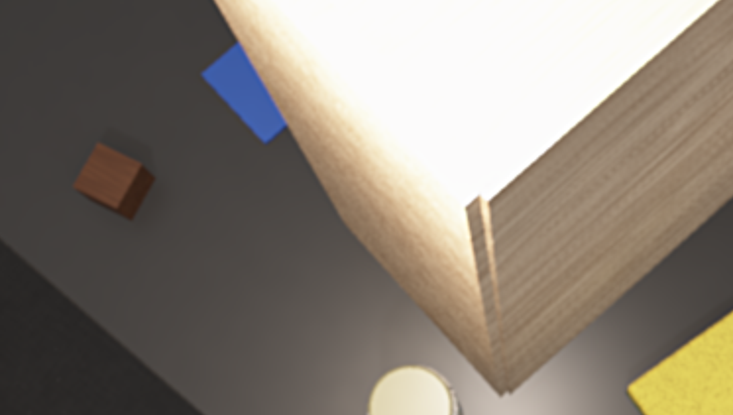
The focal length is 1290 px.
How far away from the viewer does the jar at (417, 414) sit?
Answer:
34.3 inches
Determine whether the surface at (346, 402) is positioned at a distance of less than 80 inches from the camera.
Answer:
Yep
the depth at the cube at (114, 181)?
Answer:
40.8 inches
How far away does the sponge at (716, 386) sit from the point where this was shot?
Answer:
37.4 inches
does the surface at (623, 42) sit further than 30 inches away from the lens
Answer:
Nope
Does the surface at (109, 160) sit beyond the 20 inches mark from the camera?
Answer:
Yep
